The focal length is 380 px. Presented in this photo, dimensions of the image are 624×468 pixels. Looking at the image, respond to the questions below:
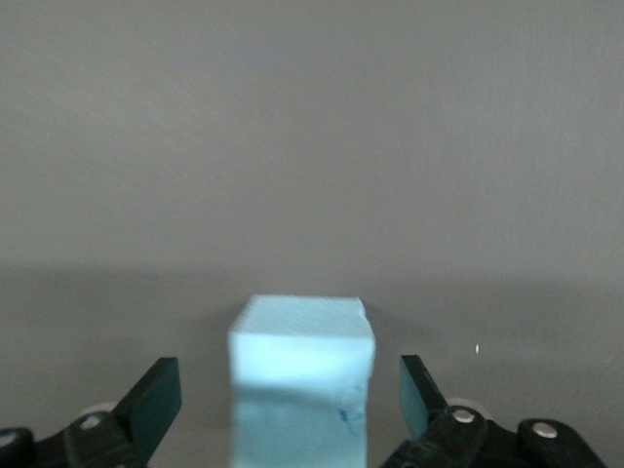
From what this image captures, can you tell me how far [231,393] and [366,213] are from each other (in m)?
0.127

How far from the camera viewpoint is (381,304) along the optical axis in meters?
0.206

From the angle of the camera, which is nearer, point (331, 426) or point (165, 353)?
point (331, 426)

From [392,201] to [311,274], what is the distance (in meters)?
0.058

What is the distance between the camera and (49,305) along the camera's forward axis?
209mm

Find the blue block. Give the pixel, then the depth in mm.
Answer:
[302, 375], 147 mm

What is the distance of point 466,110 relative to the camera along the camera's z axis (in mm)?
195

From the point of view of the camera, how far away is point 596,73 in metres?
0.191

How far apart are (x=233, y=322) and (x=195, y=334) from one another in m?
0.023

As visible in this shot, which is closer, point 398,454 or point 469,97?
point 398,454

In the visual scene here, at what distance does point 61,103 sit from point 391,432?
25.5 centimetres

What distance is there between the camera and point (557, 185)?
19.7 centimetres

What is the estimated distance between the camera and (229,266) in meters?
0.207

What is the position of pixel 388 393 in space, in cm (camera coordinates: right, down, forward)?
(4.1, 8.7, 21.2)

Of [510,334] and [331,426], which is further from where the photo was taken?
[510,334]

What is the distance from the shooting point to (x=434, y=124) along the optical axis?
0.643 ft

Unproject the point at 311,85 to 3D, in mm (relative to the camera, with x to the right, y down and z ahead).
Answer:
(-2, -79, 196)

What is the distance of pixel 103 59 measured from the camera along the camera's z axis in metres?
0.197
